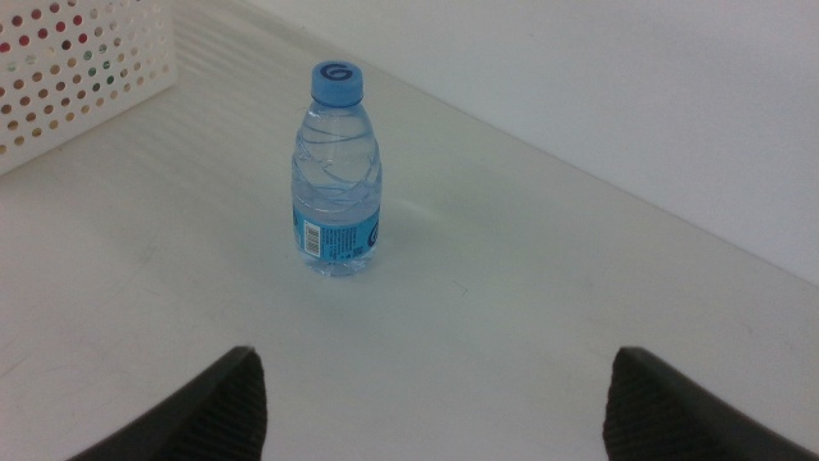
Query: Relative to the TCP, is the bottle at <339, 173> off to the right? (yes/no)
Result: No.
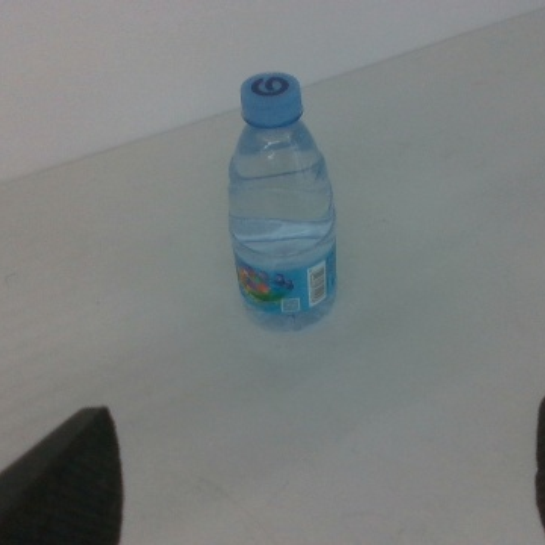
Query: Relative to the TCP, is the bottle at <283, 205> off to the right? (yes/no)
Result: No.
